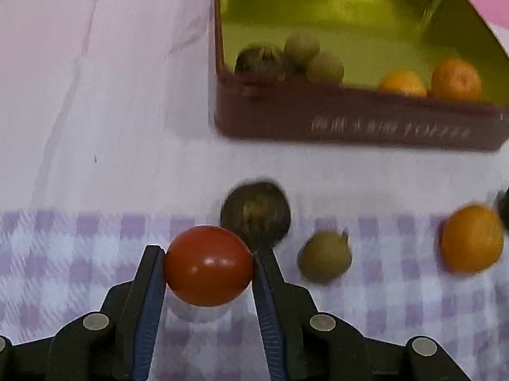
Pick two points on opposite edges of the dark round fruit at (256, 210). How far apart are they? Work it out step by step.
Physical span: about 3.5 cm
Edge pixels: (231, 191), (286, 234)
Apparent span = sqrt((286 - 231)^2 + (234 - 191)^2) = 70 px
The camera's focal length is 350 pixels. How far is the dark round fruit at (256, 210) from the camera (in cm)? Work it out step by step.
Depth = focal length * physical span / apparent span = 350 * 3.5 / 70 = 17.5 cm
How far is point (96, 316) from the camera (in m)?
0.079
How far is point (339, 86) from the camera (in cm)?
16.4
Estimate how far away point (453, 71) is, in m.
0.199
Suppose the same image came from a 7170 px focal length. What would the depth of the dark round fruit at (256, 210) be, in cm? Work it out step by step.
Depth = focal length * physical span / apparent span = 7170 * 3.5 / 70 = 358.5 cm
